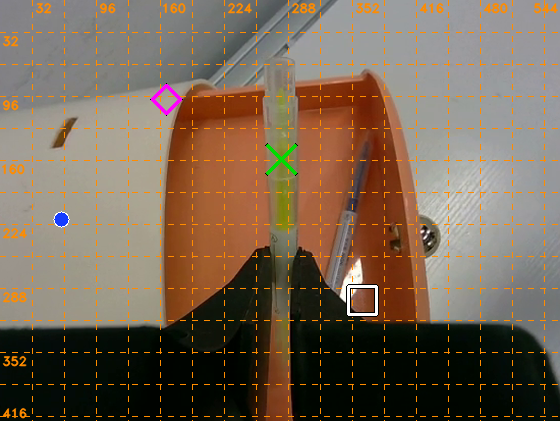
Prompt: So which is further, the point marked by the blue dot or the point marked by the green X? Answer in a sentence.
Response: As for the point marked by the blue dot and the point marked by the green X, the farther away is the point marked by the blue dot.

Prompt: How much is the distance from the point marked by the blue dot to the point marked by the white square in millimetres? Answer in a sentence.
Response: The estimated distance from the point marked by the white square to the point marked by the blue dot is 147 mm.

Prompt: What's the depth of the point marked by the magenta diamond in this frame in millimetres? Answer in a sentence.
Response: Relative to the camera, the point marked by the magenta diamond sits at a depth of 196 mm.

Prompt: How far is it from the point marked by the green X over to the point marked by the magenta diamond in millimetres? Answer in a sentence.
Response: The point marked by the magenta diamond lies at a distance from the point marked by the green X of about 84 mm.

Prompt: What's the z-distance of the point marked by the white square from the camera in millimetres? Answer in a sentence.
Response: The depth of the point marked by the white square is 208 mm.

